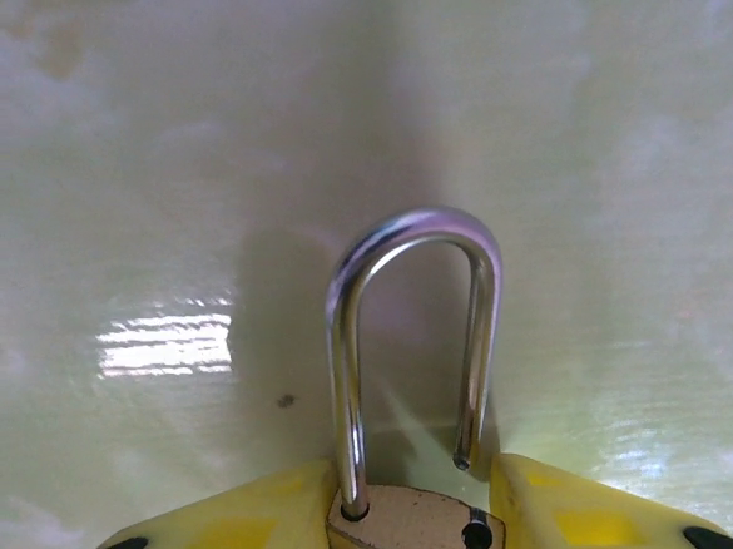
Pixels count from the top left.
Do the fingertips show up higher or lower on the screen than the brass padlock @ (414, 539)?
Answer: higher
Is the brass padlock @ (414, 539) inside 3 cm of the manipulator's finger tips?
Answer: yes
